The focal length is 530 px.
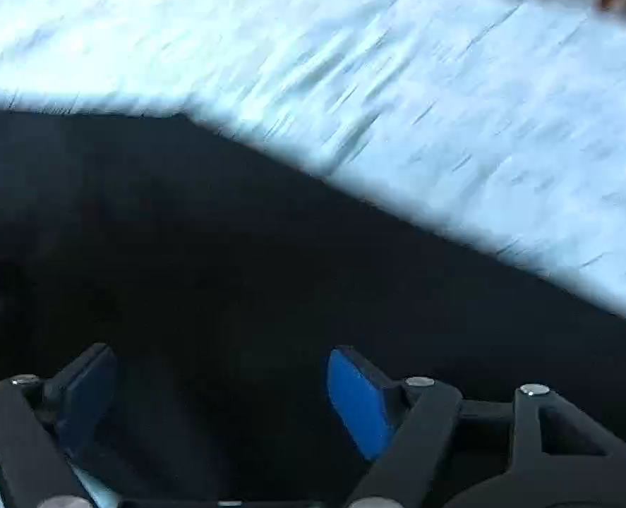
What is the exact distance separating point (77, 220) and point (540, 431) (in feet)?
0.813

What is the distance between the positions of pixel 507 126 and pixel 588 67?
0.181m

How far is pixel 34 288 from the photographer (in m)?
0.219

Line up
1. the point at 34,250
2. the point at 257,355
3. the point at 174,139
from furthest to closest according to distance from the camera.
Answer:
the point at 174,139, the point at 34,250, the point at 257,355

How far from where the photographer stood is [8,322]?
203mm

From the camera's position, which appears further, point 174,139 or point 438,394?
point 174,139

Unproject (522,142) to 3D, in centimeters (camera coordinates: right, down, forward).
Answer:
(14.0, -7.1, 31.8)

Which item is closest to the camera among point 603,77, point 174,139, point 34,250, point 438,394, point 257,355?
point 438,394

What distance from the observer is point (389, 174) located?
11.41 inches

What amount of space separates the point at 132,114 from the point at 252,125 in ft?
0.302

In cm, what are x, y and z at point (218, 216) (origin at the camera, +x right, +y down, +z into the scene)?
(-4.7, -1.9, 25.9)

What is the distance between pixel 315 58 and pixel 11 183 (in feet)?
0.859

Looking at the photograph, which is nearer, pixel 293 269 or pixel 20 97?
pixel 293 269

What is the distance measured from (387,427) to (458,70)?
37.2 cm

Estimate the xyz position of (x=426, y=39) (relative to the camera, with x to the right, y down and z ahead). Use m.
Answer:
(0.113, -0.199, 0.455)

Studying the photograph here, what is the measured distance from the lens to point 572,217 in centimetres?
26.2

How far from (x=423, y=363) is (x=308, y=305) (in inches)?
2.11

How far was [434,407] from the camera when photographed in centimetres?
8.8

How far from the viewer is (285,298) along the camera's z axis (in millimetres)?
219

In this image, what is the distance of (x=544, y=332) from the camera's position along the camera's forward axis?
0.205 meters

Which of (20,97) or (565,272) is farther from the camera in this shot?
(20,97)

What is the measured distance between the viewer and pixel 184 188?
278 mm

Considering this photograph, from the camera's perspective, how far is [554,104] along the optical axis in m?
0.360
